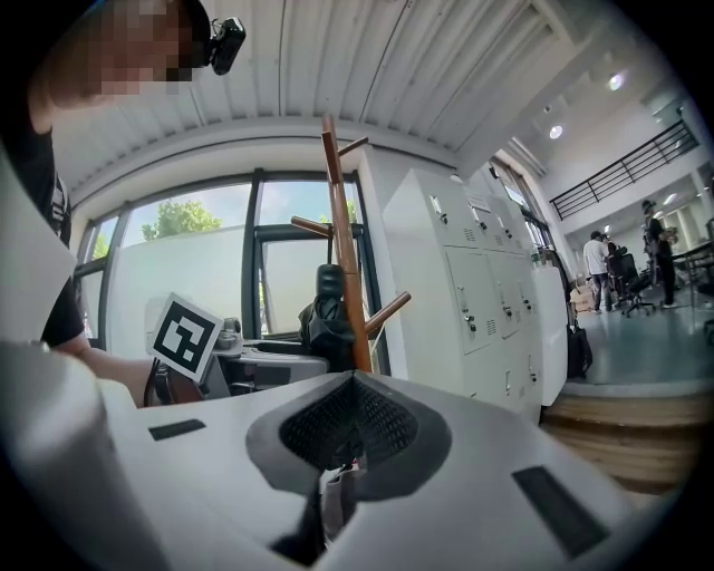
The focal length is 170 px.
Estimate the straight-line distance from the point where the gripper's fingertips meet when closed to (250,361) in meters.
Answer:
0.105

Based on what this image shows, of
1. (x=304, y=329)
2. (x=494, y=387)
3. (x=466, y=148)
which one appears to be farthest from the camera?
(x=466, y=148)

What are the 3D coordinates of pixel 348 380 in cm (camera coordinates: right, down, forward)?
(-0.5, 5.9, 9.8)

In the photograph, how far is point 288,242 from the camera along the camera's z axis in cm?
121.8

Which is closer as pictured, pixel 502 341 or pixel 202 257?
pixel 502 341

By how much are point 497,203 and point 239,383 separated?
57.82 inches

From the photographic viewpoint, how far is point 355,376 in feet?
0.333

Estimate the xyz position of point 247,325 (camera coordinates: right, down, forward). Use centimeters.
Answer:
(-70.5, 24.2, 95.3)

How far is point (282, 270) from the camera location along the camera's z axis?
1.203 meters

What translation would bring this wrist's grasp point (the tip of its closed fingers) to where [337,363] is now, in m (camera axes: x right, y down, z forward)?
(-0.019, 0.047, 0.105)

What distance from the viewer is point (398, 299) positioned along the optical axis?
26.8 centimetres

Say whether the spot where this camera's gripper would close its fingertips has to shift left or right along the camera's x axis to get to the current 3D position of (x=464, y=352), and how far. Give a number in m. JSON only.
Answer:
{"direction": "right", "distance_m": 0.417}

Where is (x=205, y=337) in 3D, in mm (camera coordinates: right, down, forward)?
(-140, 46, 121)

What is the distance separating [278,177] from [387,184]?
3.162 ft

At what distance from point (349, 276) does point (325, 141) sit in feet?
0.785

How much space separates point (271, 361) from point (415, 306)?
778mm

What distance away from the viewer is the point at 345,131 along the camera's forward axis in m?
1.117

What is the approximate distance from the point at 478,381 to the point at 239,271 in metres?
1.499

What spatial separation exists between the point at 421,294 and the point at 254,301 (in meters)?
1.020

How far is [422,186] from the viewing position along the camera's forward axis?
2.290 ft

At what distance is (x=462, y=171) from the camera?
1585mm

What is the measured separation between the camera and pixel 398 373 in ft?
3.310

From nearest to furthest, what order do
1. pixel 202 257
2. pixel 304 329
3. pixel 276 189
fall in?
pixel 304 329 → pixel 202 257 → pixel 276 189

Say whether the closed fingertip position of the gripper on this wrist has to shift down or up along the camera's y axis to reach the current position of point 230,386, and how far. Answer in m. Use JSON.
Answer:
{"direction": "down", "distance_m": 0.047}

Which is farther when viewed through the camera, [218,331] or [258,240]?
[258,240]

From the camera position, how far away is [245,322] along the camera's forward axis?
0.954m
